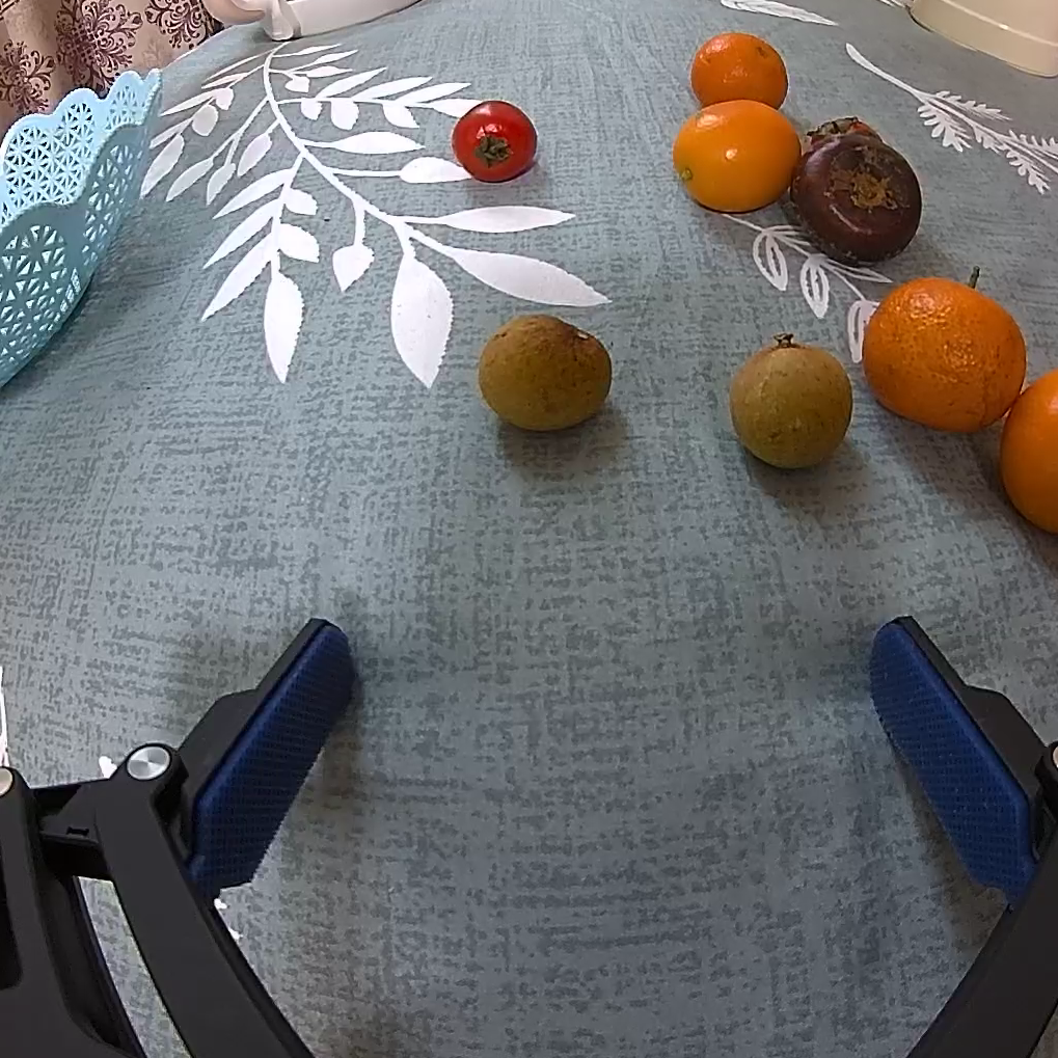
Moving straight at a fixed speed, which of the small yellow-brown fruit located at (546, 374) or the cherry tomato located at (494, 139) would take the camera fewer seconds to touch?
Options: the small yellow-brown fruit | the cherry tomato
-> the small yellow-brown fruit
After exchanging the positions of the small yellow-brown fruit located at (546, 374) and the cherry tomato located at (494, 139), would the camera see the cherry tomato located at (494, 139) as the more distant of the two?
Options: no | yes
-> no
